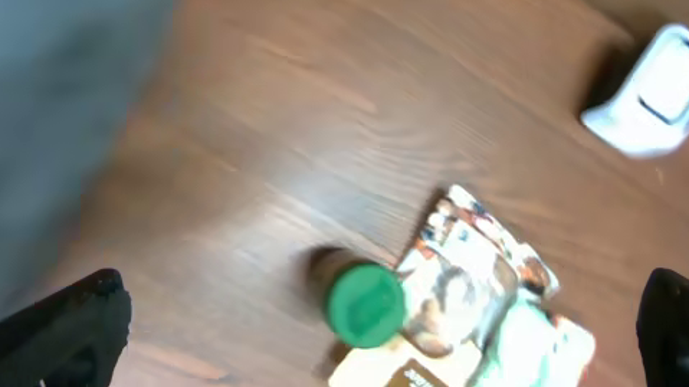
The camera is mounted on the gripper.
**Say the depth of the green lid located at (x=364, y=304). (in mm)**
369

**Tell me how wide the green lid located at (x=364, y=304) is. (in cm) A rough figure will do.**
6

